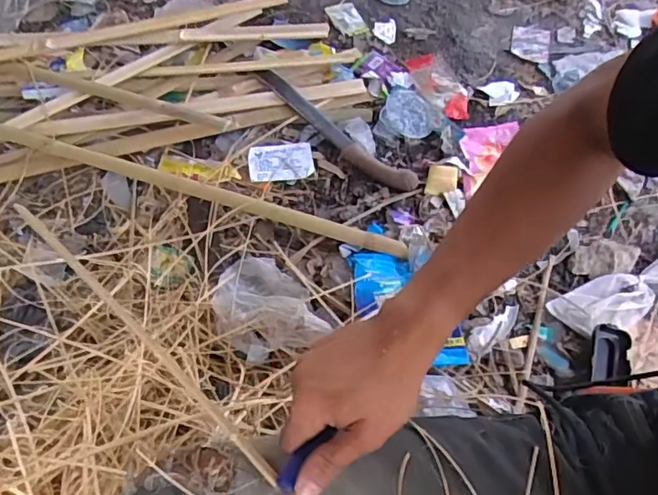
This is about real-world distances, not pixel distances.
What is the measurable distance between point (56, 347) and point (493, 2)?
3.349ft

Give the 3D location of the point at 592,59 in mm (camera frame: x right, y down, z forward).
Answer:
(504, -359, 1060)

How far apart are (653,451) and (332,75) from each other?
79.5 cm

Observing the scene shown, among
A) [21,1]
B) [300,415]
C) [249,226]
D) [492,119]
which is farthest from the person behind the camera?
[21,1]

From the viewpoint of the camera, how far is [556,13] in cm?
111.0

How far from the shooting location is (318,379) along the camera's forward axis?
1.321 feet

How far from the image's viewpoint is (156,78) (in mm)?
998

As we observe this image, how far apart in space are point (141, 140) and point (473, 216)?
0.686 m

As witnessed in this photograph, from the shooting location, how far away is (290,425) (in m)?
0.405

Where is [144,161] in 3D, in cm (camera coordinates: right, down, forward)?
(-30.8, -14.3, 92.8)

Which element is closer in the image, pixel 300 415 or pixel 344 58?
pixel 300 415

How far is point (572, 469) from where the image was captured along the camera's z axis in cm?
43.5

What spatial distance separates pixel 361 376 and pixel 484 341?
42.7 cm

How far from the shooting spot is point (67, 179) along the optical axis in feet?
2.965

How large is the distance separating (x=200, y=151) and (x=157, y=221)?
15.2 centimetres

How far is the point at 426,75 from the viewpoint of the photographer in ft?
3.322

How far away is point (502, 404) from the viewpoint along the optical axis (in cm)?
73.1

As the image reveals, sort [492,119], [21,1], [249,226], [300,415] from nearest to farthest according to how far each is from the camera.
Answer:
1. [300,415]
2. [249,226]
3. [492,119]
4. [21,1]

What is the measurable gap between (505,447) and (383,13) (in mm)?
898

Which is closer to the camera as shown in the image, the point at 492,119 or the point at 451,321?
the point at 451,321

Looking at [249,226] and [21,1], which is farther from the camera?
[21,1]

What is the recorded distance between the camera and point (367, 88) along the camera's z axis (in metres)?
0.998

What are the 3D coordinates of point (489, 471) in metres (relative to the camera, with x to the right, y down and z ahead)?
(0.125, 0.174, 0.431)
